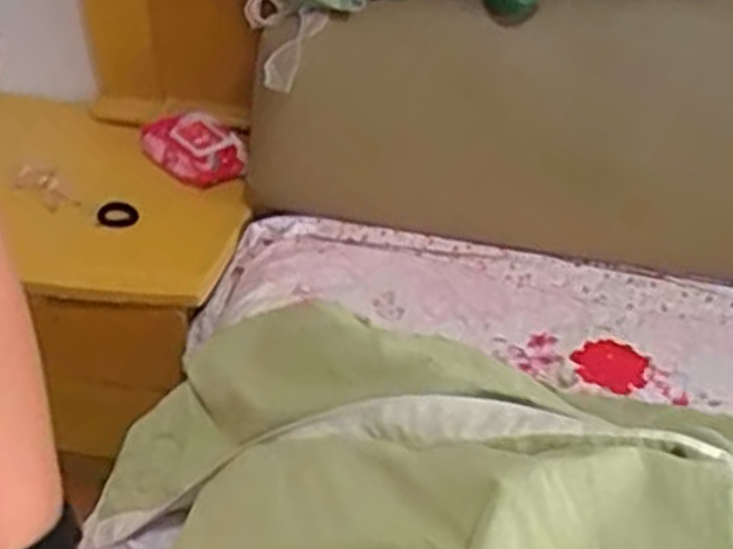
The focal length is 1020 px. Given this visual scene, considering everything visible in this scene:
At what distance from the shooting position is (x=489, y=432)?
30.56 inches

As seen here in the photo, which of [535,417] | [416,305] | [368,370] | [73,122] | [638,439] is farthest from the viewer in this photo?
[73,122]

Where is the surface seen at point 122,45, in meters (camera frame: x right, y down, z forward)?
(-0.365, -0.344, 1.514)

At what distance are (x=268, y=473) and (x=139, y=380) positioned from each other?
0.574 m

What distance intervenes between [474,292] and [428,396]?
46.1 cm

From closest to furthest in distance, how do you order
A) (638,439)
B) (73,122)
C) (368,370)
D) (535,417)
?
1. (638,439)
2. (535,417)
3. (368,370)
4. (73,122)

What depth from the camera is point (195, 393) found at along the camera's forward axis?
101.4 centimetres

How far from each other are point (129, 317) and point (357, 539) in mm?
672

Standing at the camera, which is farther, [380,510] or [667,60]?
[667,60]

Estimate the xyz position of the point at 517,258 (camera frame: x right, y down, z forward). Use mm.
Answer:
(193, -21, 1302)

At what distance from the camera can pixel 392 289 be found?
126.9 cm

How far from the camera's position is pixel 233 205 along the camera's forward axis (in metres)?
1.401

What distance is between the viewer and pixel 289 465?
0.816 metres

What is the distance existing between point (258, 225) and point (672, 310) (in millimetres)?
537

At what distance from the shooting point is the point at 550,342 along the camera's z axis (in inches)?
47.19

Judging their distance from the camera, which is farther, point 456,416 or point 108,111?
point 108,111

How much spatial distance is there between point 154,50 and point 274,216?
345 millimetres

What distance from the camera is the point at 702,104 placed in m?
1.374

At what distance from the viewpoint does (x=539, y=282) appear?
1297mm

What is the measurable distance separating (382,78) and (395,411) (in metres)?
0.632

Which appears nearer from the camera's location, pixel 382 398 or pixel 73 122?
pixel 382 398

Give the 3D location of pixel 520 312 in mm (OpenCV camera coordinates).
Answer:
(187, 46, 1234)

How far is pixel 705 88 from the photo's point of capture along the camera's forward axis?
1.359 meters
